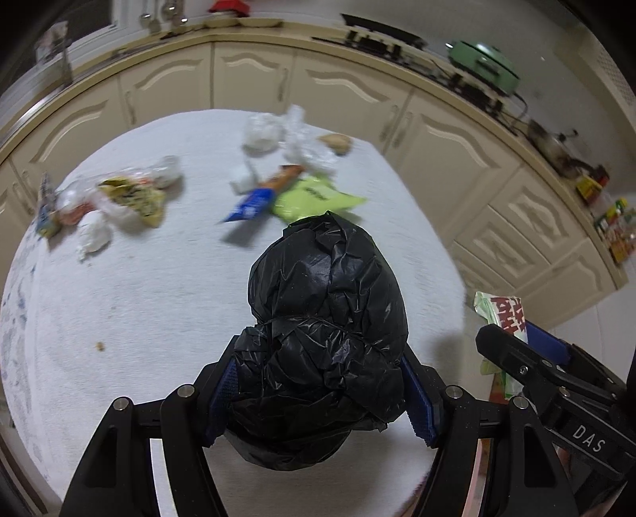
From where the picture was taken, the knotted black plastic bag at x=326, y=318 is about 9.2 cm away.
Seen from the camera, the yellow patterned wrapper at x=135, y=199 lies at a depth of 18.4 cm.
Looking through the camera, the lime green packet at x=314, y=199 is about 23.5 cm away.
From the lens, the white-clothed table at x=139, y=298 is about 17.3 cm away.
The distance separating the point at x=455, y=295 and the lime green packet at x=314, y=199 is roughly 17.5 cm.
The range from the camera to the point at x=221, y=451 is 13.5 cm.
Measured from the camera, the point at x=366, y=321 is 9.1 cm away.
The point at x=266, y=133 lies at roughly 26.2 cm from the camera.
